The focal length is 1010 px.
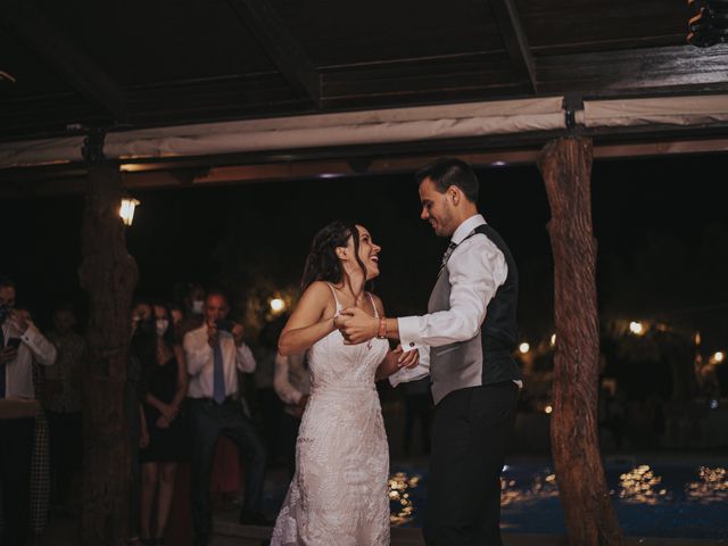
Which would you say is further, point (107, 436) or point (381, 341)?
point (107, 436)

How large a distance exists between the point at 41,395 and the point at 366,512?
3.75 meters

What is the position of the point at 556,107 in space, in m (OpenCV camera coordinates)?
(1.24, -1.07, 6.50)

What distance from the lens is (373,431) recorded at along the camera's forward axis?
467 cm

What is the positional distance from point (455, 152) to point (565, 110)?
122 centimetres

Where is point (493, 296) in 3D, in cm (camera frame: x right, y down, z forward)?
(49, 9, 381)

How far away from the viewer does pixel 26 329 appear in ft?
20.7

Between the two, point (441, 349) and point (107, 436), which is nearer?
point (441, 349)

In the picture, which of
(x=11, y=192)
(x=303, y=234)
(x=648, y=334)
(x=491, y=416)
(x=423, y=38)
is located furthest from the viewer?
(x=648, y=334)

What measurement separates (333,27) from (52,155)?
2465 millimetres

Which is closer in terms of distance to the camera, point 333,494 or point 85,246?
point 333,494

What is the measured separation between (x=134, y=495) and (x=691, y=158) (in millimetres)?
21657

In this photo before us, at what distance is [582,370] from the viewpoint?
6383 mm

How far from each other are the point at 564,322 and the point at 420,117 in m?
1.67

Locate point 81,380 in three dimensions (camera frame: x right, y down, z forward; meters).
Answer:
(-2.29, 0.87, 8.16)

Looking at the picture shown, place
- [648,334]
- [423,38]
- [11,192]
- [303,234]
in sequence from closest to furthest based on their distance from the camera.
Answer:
[423,38]
[11,192]
[303,234]
[648,334]

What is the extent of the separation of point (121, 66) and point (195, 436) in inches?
108

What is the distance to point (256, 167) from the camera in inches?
323

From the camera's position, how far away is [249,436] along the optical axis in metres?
7.31

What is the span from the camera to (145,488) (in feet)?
23.9

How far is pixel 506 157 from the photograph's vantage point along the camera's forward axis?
7492 millimetres

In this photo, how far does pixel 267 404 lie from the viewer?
12672 millimetres

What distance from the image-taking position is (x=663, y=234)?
90.1 ft
